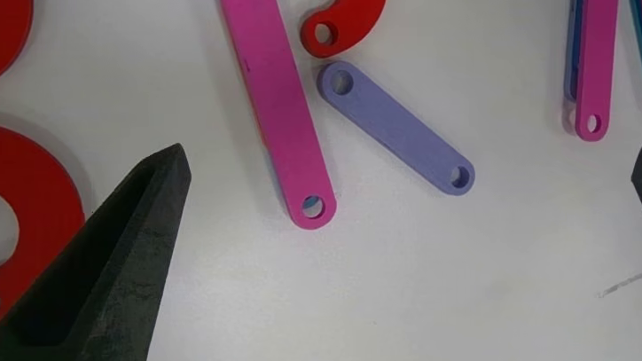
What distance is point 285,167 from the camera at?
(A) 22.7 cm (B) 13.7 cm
A
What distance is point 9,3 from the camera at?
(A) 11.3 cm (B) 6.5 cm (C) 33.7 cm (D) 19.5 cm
D
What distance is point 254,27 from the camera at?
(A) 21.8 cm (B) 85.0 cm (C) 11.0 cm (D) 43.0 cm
A
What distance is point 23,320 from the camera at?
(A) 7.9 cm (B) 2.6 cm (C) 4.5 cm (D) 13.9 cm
A
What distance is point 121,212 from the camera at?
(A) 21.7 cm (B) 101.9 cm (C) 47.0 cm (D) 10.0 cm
D
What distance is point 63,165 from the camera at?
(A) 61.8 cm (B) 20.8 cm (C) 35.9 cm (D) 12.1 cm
B
